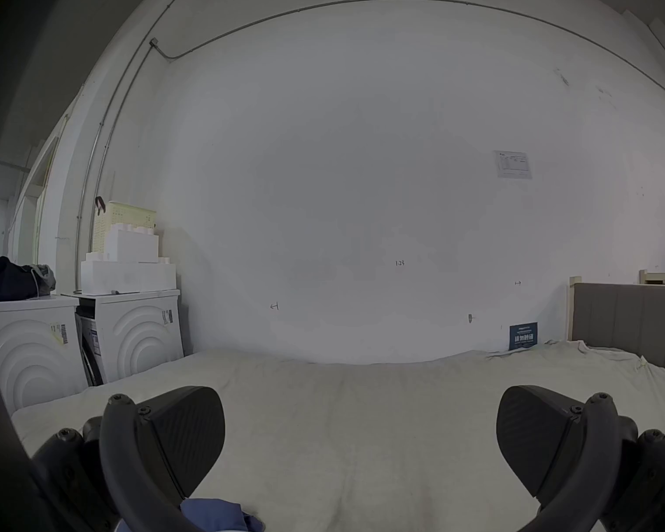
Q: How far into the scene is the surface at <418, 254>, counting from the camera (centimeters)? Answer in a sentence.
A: The surface at <418, 254> lies at roughly 110.7 cm from the camera.
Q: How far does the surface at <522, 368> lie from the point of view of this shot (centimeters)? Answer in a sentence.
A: The depth of the surface at <522, 368> is 70.3 cm.
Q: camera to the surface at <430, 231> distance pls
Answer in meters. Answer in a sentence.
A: Measured from the camera, the surface at <430, 231> is 1.097 m away.
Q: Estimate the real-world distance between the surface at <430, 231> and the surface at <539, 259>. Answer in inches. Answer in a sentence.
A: The direct distance between the surface at <430, 231> and the surface at <539, 259> works out to 24.2 in.
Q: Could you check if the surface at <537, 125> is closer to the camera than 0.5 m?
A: No
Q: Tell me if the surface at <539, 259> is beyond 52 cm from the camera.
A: Yes
